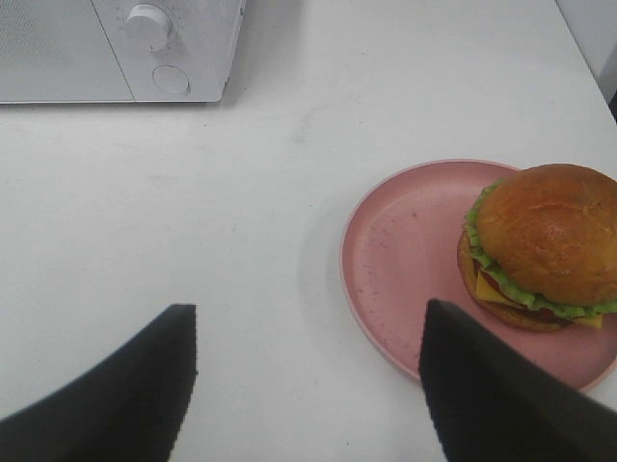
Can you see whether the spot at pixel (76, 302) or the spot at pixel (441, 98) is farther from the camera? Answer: The spot at pixel (441, 98) is further away.
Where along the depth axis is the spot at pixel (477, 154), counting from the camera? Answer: 471mm, roughly.
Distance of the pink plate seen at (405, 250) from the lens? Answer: Close to 401mm.
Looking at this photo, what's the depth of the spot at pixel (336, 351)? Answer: Somewhere near 361mm.
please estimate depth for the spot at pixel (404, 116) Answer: That's 506mm.
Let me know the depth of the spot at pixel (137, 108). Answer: Looks like 532mm.
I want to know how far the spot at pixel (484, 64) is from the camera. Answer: Close to 551mm.
